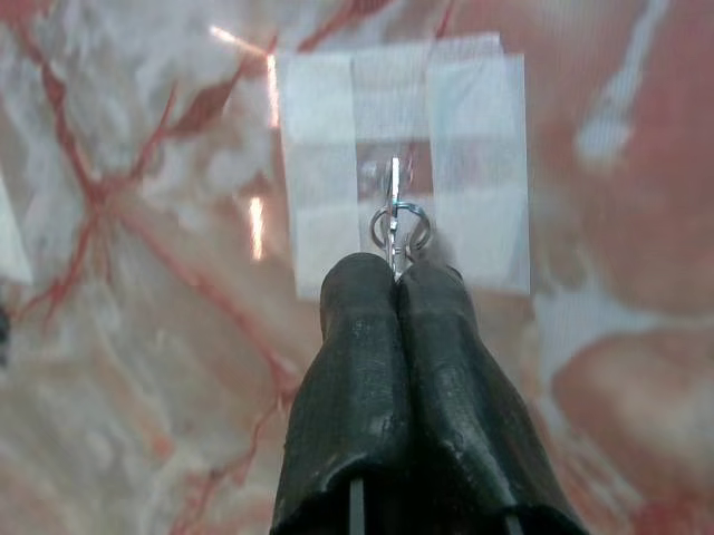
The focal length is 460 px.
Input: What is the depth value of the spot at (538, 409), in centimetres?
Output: 17.9
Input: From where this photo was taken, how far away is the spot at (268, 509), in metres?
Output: 0.254
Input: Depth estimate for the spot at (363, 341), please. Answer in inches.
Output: 2.6
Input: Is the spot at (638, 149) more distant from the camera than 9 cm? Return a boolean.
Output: True
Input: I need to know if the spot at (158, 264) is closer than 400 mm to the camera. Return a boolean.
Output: True
